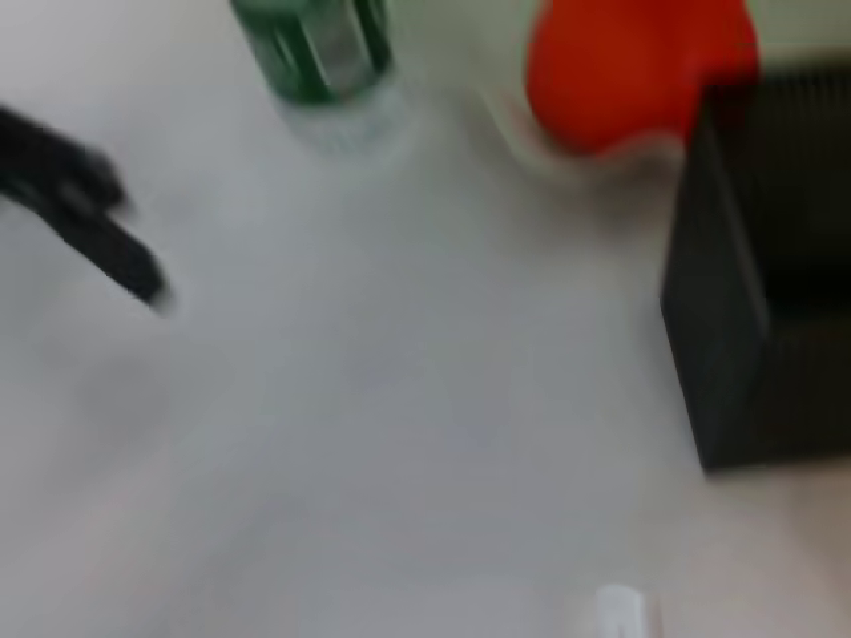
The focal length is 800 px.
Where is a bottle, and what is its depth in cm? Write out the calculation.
Location: (323, 56)
Edges: (266, 80), (391, 58)
Size in pixels = √((391 − 266)² + (80 − 58)²) = 127 px
Physical size ≈ 5.3 cm
Depth = focal length × physical size / size in pixels = 800 × 5.3 / 127 = 33.4 cm
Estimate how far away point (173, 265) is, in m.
0.35
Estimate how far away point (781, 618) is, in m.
0.26
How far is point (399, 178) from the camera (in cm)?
35.5
